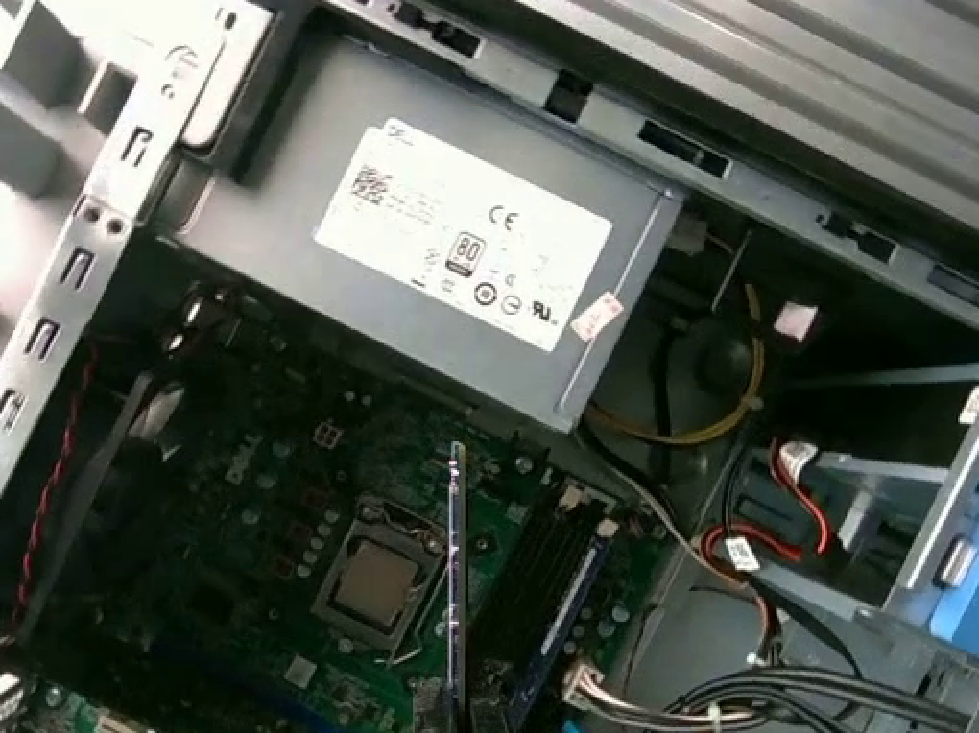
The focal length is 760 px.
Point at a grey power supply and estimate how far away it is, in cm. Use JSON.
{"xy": [407, 204], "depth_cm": 22.4}
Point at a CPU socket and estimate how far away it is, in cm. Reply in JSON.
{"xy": [379, 584], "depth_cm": 36.1}
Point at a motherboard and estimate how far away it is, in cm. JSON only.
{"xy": [267, 628], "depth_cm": 36.7}
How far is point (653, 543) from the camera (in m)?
0.37
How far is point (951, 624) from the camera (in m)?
0.21
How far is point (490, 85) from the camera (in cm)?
21.6
